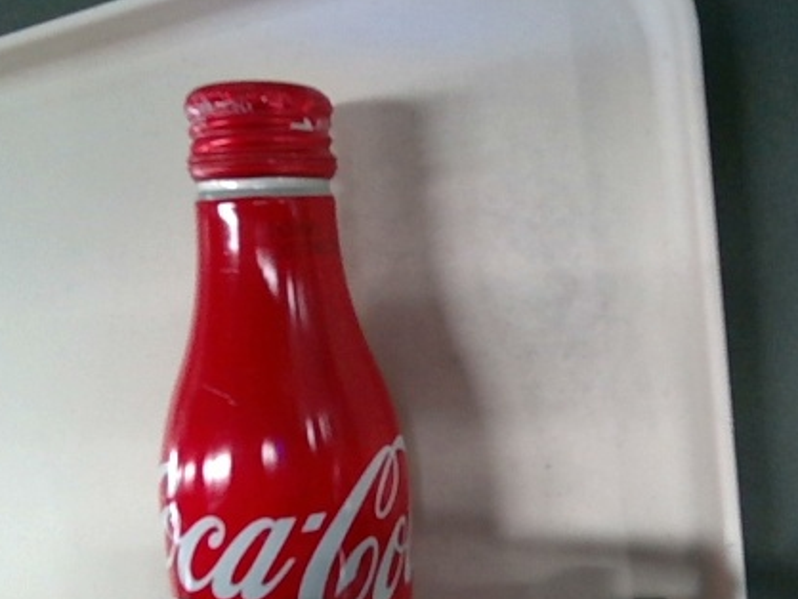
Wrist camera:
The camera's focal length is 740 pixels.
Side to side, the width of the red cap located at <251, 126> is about 2 centimeters.
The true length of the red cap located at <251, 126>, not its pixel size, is 3 centimeters.
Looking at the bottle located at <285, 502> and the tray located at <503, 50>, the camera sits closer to the bottle.
